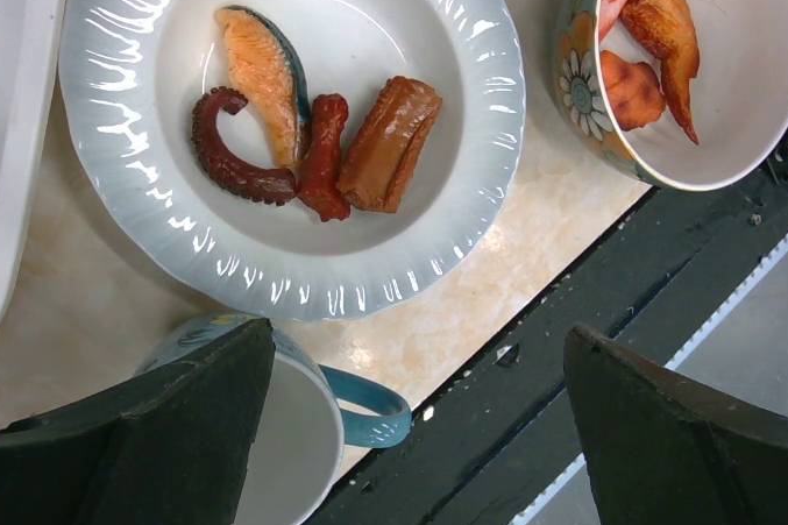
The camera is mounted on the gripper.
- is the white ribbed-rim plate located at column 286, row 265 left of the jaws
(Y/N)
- Y
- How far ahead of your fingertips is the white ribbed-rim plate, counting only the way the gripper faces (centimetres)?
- 7.7cm
